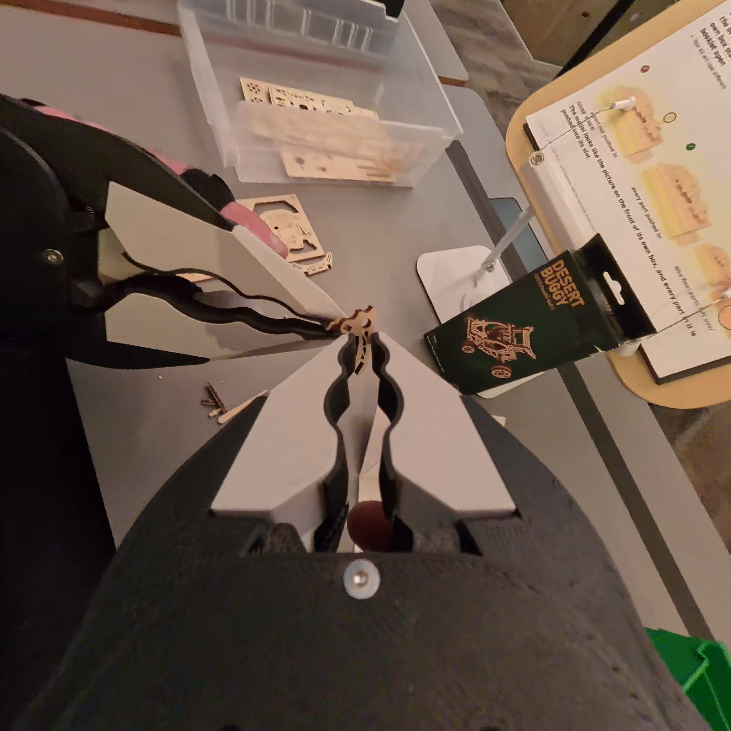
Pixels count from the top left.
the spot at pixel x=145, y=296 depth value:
126 millimeters
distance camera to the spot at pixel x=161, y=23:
394 millimeters
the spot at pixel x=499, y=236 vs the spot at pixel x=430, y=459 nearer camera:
the spot at pixel x=430, y=459
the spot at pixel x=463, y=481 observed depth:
70 millimeters
